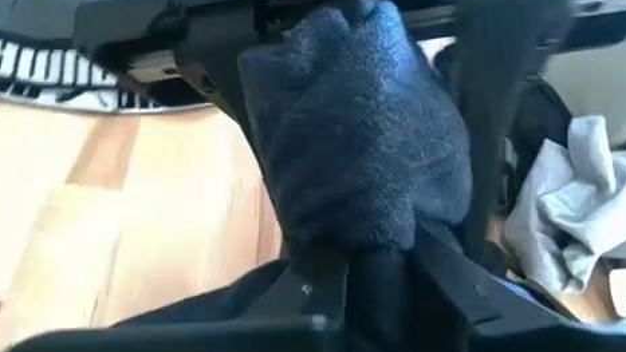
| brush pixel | Not in frame |
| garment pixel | [333, 30] |
